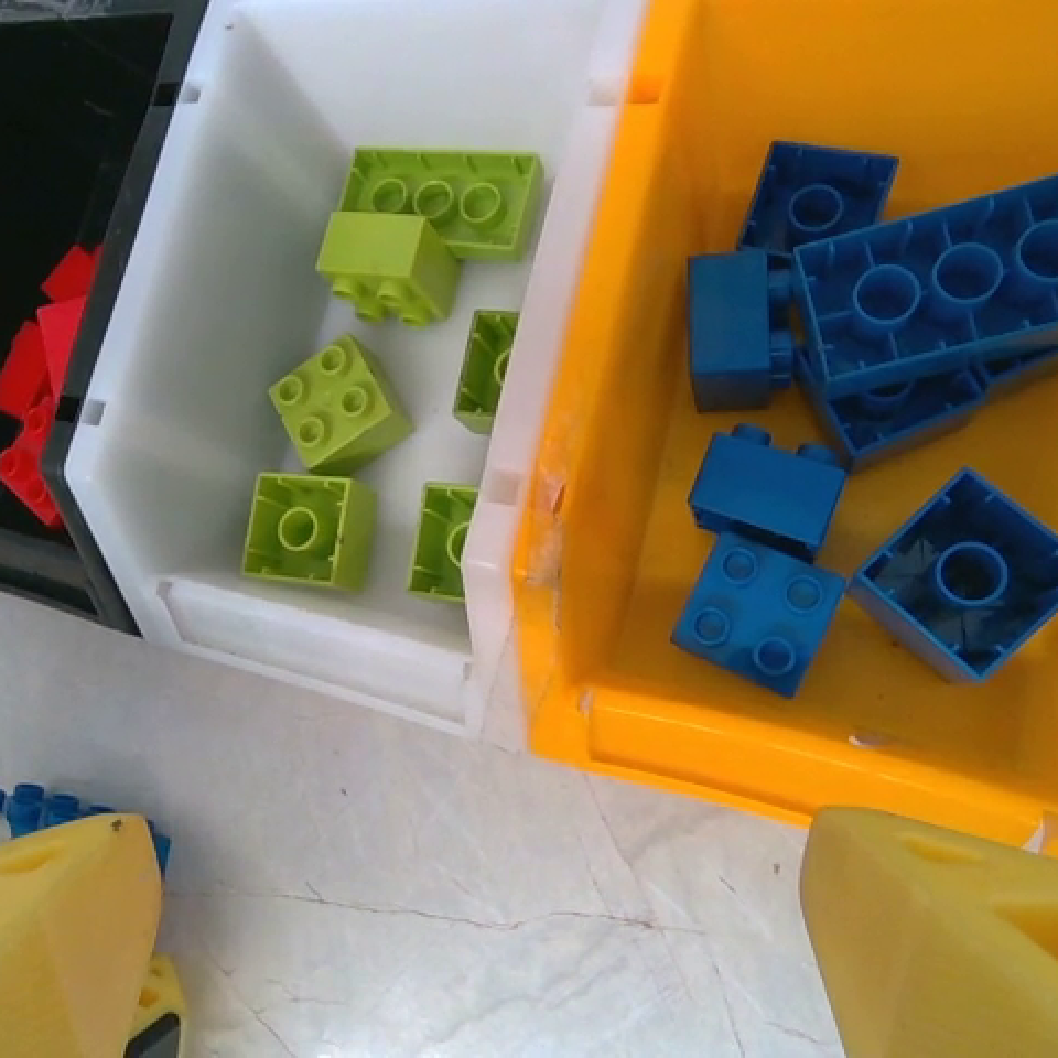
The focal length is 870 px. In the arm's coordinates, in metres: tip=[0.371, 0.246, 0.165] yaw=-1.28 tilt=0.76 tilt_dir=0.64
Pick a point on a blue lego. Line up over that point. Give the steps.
Blue lego: at (970, 574)
Spot straight below the gripper: (654, 791)
Offset right in the image ≈ 0.074 m
Offset up in the image ≈ 0.047 m
Image right, in the arm's axes = (cos(yaw), sin(yaw)) = (cos(-1.28), sin(-1.28)) = (0.287, -0.958)
Image up, in the arm's axes = (-sin(yaw), cos(yaw)) = (0.958, 0.287)
Move = offset right × image right + offset up × image up = 0.074 × (0.287, -0.958) + 0.047 × (0.958, 0.287) = (0.066, -0.057) m
New position = tip + move = (0.371, 0.246) + (0.066, -0.057) = (0.437, 0.189) m
Distance to move = √(0.066² + (-0.057)²) = 0.087 m
Already lined up (within 0.02 m)? 0.087 ≥ 0.02, so no
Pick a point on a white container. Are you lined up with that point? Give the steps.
White container: at (294, 82)
Spot straight below the gripper: (654, 791)
Offset right in the image ≈ -0.080 m
Offset up in the image ≈ 0.197 m
Image right, in the arm's axes = (cos(yaw), sin(yaw)) = (cos(-1.28), sin(-1.28)) = (0.287, -0.958)
Image up, in the arm's axes = (-sin(yaw), cos(yaw)) = (0.958, 0.287)
Move = offset right × image right + offset up × image up = -0.080 × (0.287, -0.958) + 0.197 × (0.958, 0.287) = (0.166, 0.133) m
New position = tip + move = (0.371, 0.246) + (0.166, 0.133) = (0.537, 0.379) m
Distance to move = √(0.166² + 0.133²) = 0.213 m
Lined up (within 0.02 m)? 0.213 ≥ 0.02, so no
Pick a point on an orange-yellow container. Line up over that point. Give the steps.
Orange-yellow container: at (990, 93)
Spot straight below the gripper: (654, 791)
Offset right in the image ≈ 0.089 m
Offset up in the image ≈ 0.147 m
Image right, in the arm's axes = (cos(yaw), sin(yaw)) = (cos(-1.28), sin(-1.28)) = (0.287, -0.958)
Image up, in the arm's axes = (-sin(yaw), cos(yaw)) = (0.958, 0.287)
Move = offset right × image right + offset up × image up = 0.089 × (0.287, -0.958) + 0.147 × (0.958, 0.287) = (0.166, -0.043) m
New position = tip + move = (0.371, 0.246) + (0.166, -0.043) = (0.537, 0.203) m
Distance to move = √(0.166² + (-0.043)²) = 0.171 m
Already lined up (within 0.02 m)? 0.171 ≥ 0.02, so no
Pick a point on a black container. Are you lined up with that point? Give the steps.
Black container: at (20, 122)
Spot straight below the gripper: (654, 791)
Offset right in the image ≈ -0.193 m
Offset up in the image ≈ 0.224 m
Image right, in the arm's axes = (cos(yaw), sin(yaw)) = (cos(-1.28), sin(-1.28)) = (0.287, -0.958)
Image up, in the arm's axes = (-sin(yaw), cos(yaw)) = (0.958, 0.287)
Move = offset right × image right + offset up × image up = -0.193 × (0.287, -0.958) + 0.224 × (0.958, 0.287) = (0.159, 0.249) m
New position = tip + move = (0.371, 0.246) + (0.159, 0.249) = (0.530, 0.495) m
Distance to move = √(0.159² + 0.249²) = 0.295 m
Lined up (within 0.02 m)? 0.295 ≥ 0.02, so no
